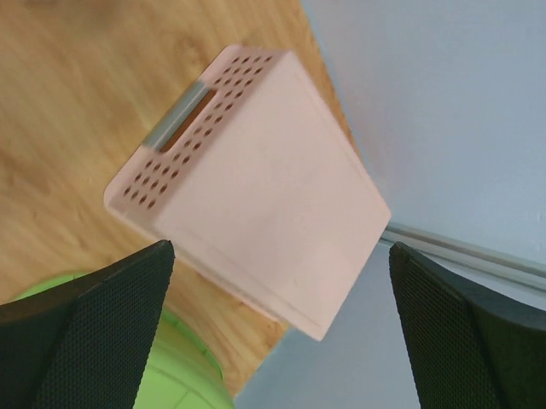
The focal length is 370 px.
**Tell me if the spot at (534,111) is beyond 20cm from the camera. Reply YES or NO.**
YES.

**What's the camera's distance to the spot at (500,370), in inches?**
Around 2.6in.

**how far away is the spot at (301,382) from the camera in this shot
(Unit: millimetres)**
Around 520mm.

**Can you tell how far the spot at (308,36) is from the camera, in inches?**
Around 16.9in.

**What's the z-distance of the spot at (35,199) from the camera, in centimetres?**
Around 29.3cm.

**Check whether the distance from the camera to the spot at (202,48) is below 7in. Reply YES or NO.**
NO.

